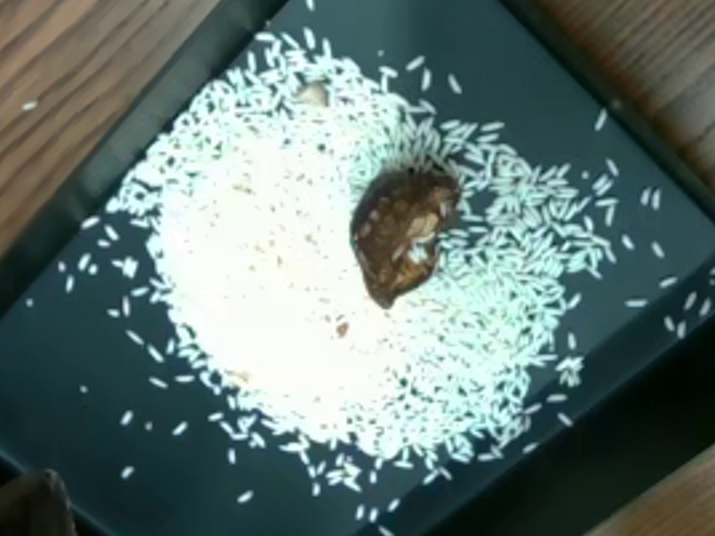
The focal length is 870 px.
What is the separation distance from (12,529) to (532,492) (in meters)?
0.246

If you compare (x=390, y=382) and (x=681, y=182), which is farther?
(x=390, y=382)

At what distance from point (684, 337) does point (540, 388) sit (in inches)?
2.03

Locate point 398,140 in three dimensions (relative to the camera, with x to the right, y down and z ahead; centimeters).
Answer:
(1.3, -4.0, 26.5)

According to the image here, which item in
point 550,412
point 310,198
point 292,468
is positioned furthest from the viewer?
point 292,468

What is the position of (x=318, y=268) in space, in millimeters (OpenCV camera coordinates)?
(-12, 0, 286)

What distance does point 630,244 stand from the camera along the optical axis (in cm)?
27.1

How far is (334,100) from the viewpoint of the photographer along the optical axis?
262 mm

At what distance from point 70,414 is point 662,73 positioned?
0.786ft

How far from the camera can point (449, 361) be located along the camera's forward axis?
298 millimetres

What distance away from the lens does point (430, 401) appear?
0.306 metres

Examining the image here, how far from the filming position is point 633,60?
9.78 inches

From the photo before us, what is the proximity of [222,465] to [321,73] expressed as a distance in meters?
0.155

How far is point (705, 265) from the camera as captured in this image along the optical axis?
27.1cm

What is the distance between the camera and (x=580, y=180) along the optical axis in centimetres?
26.3

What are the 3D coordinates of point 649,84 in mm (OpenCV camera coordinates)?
(88, -55, 251)

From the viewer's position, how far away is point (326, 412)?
31.4 centimetres

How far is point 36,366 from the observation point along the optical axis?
0.323 metres

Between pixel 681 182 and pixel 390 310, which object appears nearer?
pixel 681 182

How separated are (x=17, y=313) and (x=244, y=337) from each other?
0.081m

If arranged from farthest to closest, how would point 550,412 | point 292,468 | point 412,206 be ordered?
1. point 292,468
2. point 550,412
3. point 412,206

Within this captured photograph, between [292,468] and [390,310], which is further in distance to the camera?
[292,468]

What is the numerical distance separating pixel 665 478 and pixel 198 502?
6.88 inches
